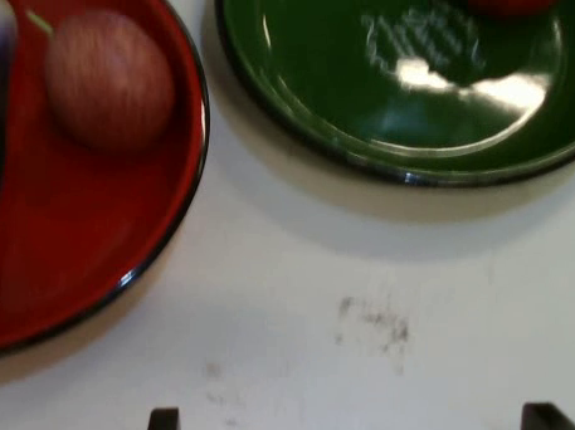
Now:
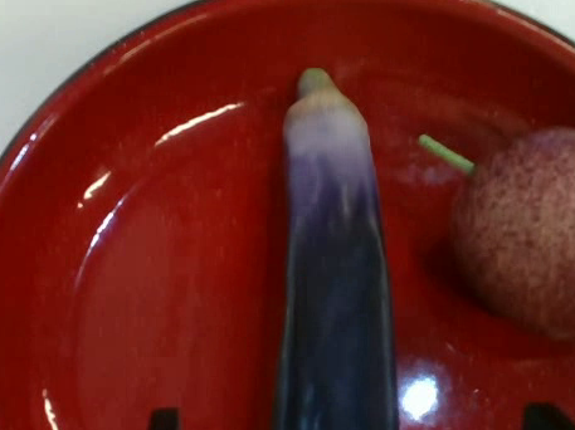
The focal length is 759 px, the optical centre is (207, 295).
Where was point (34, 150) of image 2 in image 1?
out of view
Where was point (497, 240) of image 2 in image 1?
[52, 73]
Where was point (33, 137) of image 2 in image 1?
out of view
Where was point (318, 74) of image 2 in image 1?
out of view
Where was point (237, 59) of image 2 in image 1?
out of view
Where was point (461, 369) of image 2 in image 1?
[52, 176]
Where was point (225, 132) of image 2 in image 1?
out of view
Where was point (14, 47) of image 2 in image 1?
out of view
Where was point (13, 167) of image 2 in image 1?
out of view
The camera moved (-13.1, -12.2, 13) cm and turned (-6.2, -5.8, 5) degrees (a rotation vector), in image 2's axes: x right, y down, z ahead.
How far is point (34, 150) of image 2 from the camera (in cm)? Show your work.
Same point in image 1: out of view, so can't triangulate
Estimated depth ≈ 25.7 cm
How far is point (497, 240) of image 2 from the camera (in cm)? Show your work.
Same point in image 1: (52, 73)
Lens distortion: small
Without the rotation = (52, 73) rotated by (6.2, 5.8, -5) degrees = (104, -3)
Disparity in x = 104 - 497 = -393 px
Pixels from centre = 104 - 207 = -103 px
Depth = (focal length * move right - pixels from centre * move ahead) / disparity = (759 * (-13.1) - (-103) * 13) / (-393) = (-9942.9 - (-1339)) / (-393) = -8603.9 / (-393) = 21.9 cm
